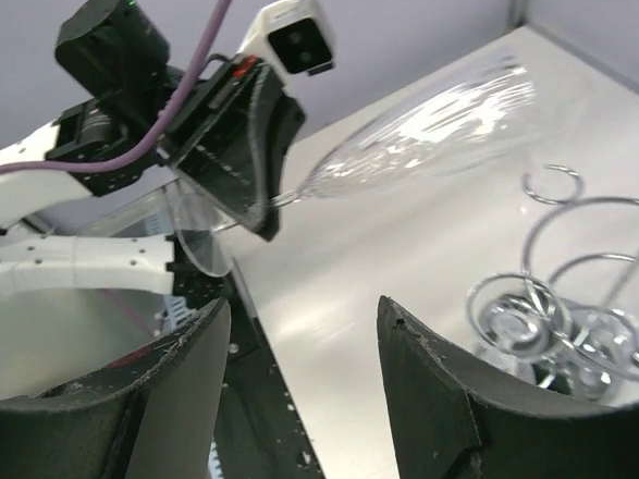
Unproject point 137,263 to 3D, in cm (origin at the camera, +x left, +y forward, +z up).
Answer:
(22.2, 51.5, -3.0)

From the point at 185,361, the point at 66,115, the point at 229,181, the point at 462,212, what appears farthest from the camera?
the point at 462,212

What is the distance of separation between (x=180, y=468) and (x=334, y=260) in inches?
22.59

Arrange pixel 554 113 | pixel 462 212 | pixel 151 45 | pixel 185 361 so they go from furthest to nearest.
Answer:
pixel 554 113 → pixel 462 212 → pixel 151 45 → pixel 185 361

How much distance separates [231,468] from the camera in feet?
1.704

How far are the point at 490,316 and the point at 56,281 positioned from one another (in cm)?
47.5

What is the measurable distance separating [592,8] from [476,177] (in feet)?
1.214

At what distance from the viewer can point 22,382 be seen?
2.165 ft

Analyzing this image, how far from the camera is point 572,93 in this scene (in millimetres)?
737

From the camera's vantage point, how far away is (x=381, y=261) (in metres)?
0.639

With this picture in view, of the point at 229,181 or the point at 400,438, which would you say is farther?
the point at 229,181

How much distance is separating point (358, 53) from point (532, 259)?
0.491m

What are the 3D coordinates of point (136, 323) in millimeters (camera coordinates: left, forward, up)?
(293, 673, -135)

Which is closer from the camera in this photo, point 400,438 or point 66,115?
point 400,438

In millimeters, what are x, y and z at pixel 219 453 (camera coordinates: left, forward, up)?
(128, 534, -273)

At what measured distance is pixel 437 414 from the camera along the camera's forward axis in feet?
0.265

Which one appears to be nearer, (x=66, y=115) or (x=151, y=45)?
(x=151, y=45)

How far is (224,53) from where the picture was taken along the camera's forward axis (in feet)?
2.317

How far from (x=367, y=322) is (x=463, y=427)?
533 mm

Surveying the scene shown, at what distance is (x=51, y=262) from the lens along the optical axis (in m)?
0.482

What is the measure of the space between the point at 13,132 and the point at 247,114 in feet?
1.813

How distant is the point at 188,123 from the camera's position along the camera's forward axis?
0.294 metres

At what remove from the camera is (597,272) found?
55.7 cm
